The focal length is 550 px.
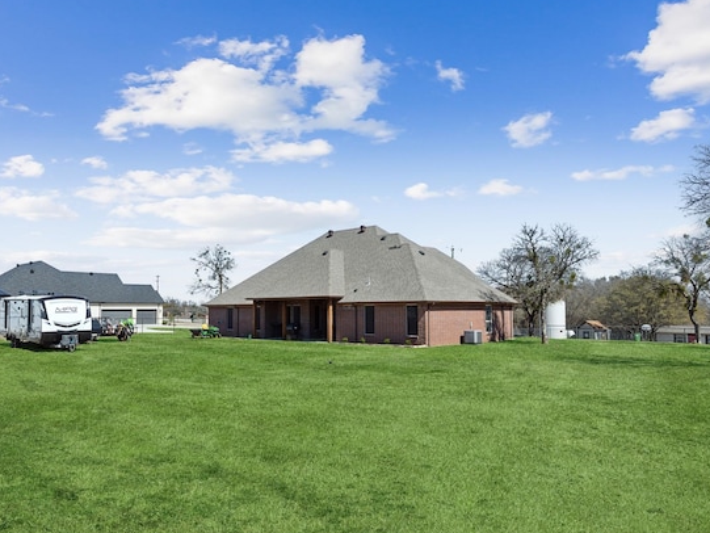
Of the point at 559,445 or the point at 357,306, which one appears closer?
the point at 559,445

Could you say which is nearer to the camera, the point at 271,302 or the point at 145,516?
the point at 145,516

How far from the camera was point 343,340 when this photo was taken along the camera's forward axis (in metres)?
35.7

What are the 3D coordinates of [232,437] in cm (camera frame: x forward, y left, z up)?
(1105, 248, -348)

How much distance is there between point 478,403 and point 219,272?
213 ft

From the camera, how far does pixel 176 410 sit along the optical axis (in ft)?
43.7

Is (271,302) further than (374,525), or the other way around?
(271,302)

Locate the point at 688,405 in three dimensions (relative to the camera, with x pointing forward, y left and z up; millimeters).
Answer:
(14515, -8802, -3661)

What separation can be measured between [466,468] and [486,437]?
78.6 inches

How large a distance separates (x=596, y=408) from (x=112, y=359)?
18421 mm

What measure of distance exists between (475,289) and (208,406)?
89.7 ft

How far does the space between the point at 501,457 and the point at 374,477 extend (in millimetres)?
2580

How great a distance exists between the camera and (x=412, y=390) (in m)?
16.4

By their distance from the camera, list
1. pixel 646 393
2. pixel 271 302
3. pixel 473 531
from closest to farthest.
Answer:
1. pixel 473 531
2. pixel 646 393
3. pixel 271 302

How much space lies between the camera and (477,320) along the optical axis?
1458 inches

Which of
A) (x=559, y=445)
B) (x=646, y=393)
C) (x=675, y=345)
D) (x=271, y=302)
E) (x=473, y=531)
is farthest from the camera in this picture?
(x=271, y=302)

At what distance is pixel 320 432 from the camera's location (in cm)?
1148

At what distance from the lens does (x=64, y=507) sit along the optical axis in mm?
7588

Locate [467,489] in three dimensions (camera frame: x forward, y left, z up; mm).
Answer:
(8421, -1736, -3426)

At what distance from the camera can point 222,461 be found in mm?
9626

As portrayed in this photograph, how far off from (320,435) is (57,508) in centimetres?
508

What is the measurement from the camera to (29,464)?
9.31 m

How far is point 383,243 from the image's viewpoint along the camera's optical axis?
40649mm
